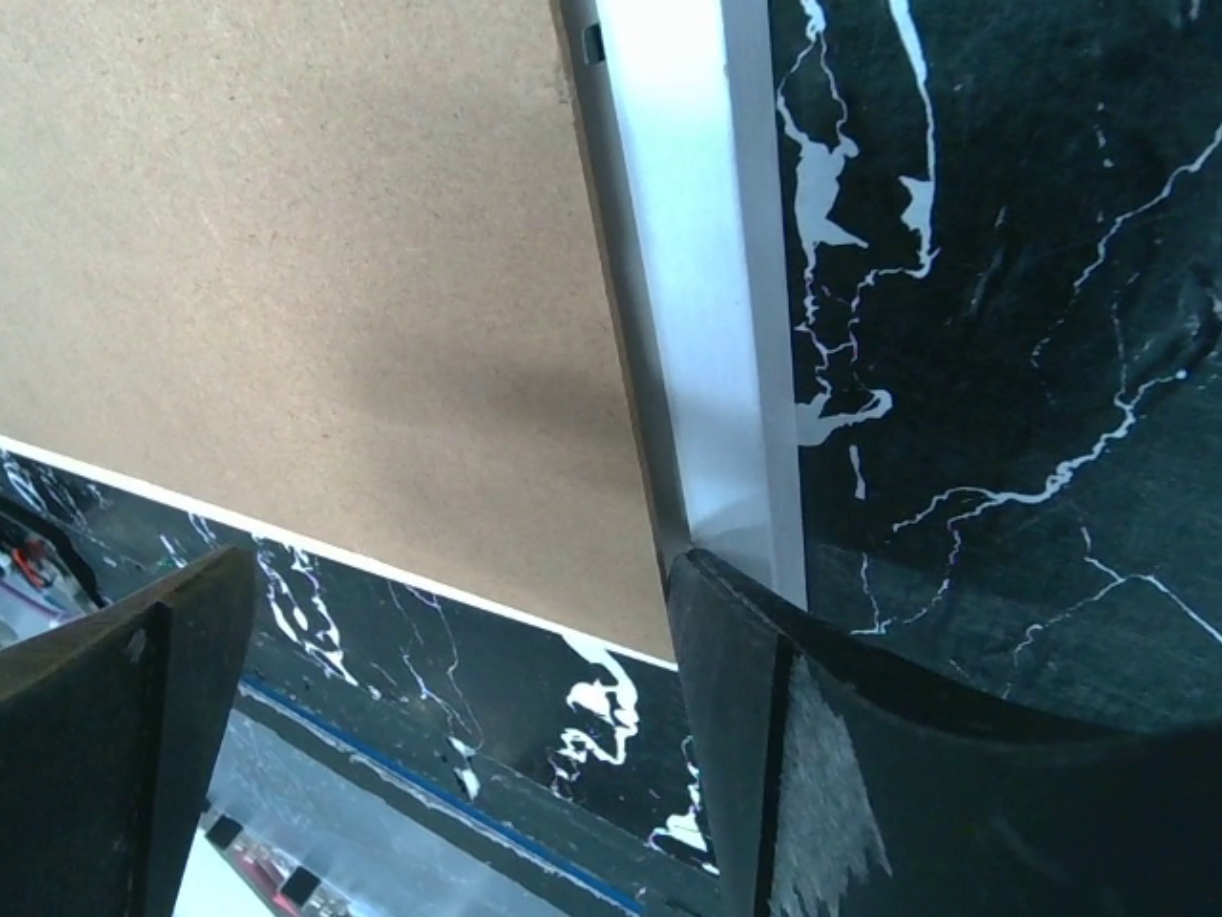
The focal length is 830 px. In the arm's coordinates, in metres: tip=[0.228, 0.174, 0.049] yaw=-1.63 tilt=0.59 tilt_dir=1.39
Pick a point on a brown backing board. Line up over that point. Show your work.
Brown backing board: at (182, 234)
Where the gripper would land: (527, 484)
Offset right in the image ≈ -0.085 m
Offset up in the image ≈ 0.029 m
Image right, in the arm's axes = (cos(yaw), sin(yaw)) = (cos(-1.63), sin(-1.63)) = (-0.059, -0.998)
Image up, in the arm's axes = (-sin(yaw), cos(yaw)) = (0.998, -0.059)
Move = offset right × image right + offset up × image up = -0.085 × (-0.059, -0.998) + 0.029 × (0.998, -0.059) = (0.034, 0.083) m
Target = tip + move = (0.228, 0.174) + (0.034, 0.083) = (0.262, 0.257) m
Distance to move = √(0.034² + 0.083²) = 0.090 m
Lined up before the move (within 0.02 m)? 0.090 ≥ 0.02, so no
